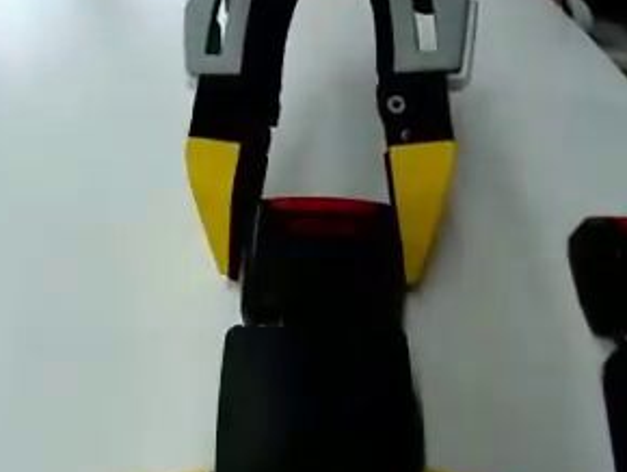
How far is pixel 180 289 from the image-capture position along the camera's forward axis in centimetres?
16.4

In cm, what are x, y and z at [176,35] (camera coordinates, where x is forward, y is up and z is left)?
(29.5, 14.4, 9.7)

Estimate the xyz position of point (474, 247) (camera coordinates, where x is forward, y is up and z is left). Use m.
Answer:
(0.175, -0.004, -0.064)

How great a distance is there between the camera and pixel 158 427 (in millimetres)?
132

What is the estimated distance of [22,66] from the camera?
0.964ft

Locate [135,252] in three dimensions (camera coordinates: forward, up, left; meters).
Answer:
(0.176, -0.006, 0.072)

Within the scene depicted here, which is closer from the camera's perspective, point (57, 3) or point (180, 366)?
point (180, 366)

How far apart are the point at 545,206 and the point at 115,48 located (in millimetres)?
294

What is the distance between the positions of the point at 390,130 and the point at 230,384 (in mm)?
88

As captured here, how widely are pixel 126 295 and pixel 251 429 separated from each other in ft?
0.287

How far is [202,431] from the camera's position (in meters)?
0.131

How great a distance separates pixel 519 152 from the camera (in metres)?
0.211

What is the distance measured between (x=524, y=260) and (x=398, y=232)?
6.2 cm

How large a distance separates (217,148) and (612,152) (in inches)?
8.32

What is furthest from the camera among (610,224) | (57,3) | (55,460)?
(57,3)

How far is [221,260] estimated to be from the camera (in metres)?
0.158

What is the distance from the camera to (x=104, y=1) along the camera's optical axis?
1.186 feet

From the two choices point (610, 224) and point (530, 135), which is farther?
point (530, 135)

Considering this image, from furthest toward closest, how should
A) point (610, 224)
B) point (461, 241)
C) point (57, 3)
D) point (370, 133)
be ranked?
point (57, 3) > point (370, 133) > point (461, 241) > point (610, 224)

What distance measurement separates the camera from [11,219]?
19.0 cm

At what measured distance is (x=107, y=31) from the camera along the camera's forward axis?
312 millimetres

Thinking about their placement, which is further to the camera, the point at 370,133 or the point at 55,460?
the point at 370,133

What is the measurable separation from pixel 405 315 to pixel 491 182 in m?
0.083
